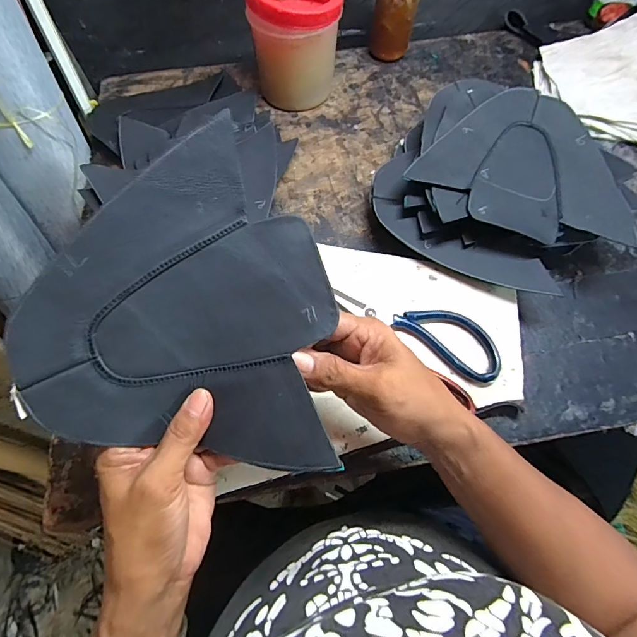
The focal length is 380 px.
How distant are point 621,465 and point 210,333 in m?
0.81

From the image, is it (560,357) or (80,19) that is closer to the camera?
(560,357)

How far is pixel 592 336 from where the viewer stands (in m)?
0.41

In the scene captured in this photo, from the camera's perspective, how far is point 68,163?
17.64 inches

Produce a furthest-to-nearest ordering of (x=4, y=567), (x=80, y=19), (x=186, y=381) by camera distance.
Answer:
(x=4, y=567)
(x=80, y=19)
(x=186, y=381)

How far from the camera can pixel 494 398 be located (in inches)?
14.16

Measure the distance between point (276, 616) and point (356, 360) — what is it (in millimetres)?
185

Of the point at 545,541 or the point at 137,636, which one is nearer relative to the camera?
the point at 137,636

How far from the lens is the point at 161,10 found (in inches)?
20.84

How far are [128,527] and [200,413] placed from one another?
0.07 metres

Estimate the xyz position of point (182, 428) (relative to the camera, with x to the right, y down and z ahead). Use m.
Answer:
(-0.084, 0.066, 0.235)

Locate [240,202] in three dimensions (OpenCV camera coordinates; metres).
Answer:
(-0.052, -0.077, 0.238)

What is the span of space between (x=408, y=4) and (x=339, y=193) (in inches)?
12.02

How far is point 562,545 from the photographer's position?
276mm

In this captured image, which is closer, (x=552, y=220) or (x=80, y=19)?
(x=552, y=220)

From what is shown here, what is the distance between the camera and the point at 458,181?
0.39 metres

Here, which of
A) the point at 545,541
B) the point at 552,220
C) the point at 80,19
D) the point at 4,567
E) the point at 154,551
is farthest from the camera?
the point at 4,567

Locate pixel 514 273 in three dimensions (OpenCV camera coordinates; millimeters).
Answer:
(199, -49, 395)

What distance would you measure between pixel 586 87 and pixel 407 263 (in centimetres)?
43.6

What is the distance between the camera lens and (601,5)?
58.6 centimetres

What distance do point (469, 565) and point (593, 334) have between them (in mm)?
262

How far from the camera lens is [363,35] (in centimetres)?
60.3

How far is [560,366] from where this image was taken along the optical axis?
396 millimetres
